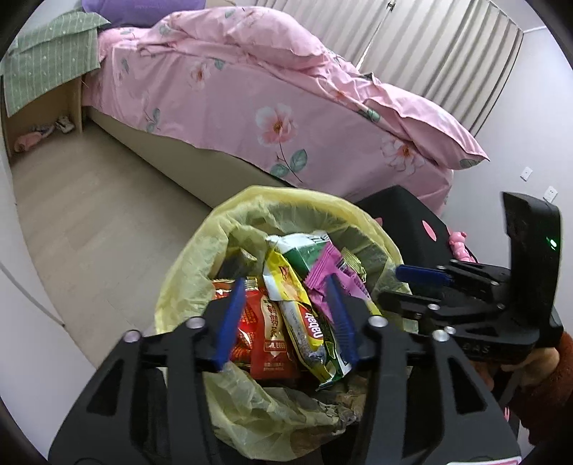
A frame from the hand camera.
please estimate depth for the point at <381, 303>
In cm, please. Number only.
15.6
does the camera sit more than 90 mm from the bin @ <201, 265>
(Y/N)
Y
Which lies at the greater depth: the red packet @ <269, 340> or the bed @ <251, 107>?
bed
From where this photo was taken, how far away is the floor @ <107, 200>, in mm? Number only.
678
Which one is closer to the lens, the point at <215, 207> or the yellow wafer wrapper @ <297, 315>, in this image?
yellow wafer wrapper @ <297, 315>
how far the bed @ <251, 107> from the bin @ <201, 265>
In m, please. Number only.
0.511
